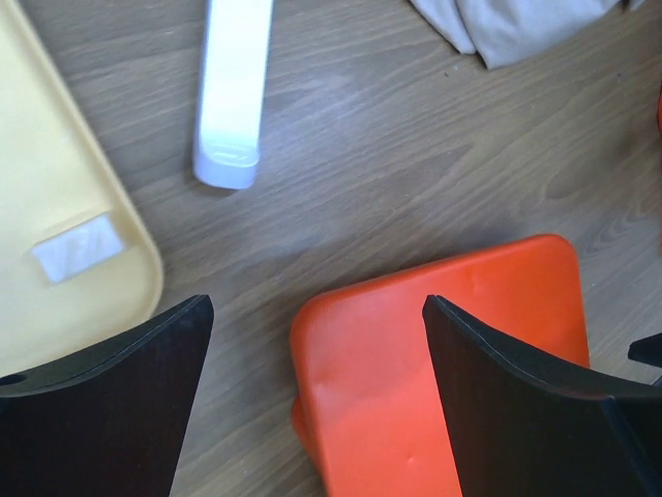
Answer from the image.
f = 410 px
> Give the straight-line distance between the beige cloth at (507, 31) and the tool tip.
approx. 23.3 cm
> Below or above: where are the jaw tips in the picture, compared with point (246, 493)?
above
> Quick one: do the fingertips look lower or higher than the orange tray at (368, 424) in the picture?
higher
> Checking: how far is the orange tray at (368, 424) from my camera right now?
approx. 19.7 cm
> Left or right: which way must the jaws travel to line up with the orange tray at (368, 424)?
right
